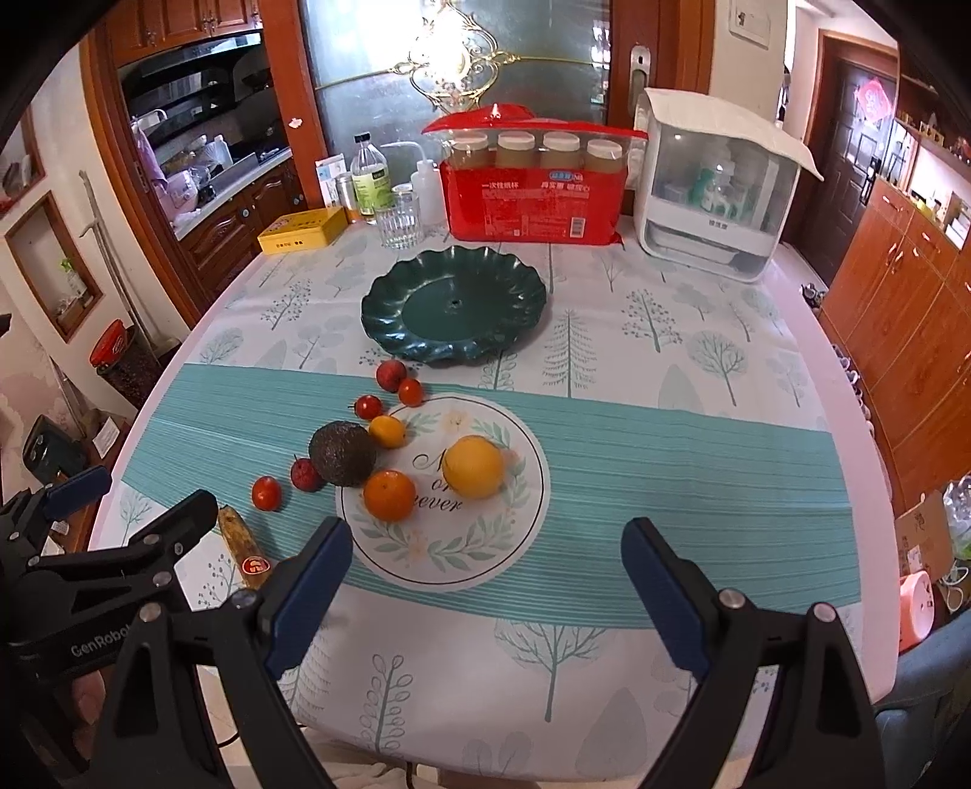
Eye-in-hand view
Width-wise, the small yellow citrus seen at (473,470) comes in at 2 inches.
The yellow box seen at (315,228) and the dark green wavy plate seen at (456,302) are 15 inches apart.
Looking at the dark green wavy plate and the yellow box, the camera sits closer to the dark green wavy plate.
